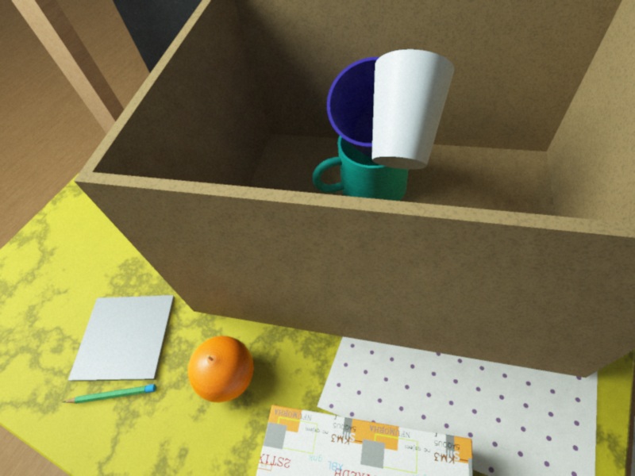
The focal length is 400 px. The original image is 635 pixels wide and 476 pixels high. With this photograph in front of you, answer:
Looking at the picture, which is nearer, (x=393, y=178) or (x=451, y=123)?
(x=393, y=178)

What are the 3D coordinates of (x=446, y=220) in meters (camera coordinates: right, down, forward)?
(0.071, -0.010, 0.219)

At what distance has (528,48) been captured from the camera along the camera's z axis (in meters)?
0.416

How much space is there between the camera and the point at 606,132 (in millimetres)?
363

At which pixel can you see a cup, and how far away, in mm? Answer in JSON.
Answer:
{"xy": [408, 106], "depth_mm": 315}

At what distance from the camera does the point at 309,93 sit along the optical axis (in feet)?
1.710

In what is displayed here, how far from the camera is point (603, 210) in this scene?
13.84 inches

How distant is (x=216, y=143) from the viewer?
0.437m

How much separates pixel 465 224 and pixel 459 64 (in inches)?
12.02

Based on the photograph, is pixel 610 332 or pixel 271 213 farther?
pixel 610 332

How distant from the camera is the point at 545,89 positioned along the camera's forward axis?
0.449 m

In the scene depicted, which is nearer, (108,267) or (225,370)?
(225,370)

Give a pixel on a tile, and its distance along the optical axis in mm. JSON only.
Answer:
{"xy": [124, 339], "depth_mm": 434}

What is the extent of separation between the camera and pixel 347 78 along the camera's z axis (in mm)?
399

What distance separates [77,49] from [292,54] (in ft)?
3.516

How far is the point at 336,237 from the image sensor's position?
0.257 m

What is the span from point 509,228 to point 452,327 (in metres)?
0.147

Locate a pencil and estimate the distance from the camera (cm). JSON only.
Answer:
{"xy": [112, 394], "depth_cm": 40.1}

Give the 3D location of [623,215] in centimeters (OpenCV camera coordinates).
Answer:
(24.6, -1.8, 31.9)

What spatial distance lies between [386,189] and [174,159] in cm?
23.5
